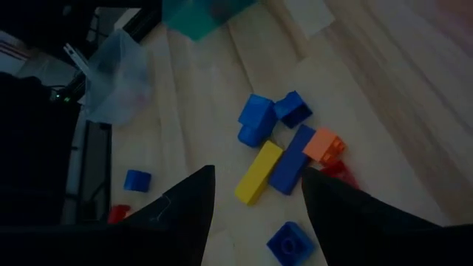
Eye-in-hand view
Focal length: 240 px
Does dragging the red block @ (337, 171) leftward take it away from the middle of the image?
no
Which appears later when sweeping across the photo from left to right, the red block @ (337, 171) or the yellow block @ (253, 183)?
the red block
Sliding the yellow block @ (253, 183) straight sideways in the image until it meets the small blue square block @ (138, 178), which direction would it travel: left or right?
left
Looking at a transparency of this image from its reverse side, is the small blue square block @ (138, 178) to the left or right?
right
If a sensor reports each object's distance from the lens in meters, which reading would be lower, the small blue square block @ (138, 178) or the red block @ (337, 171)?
the red block
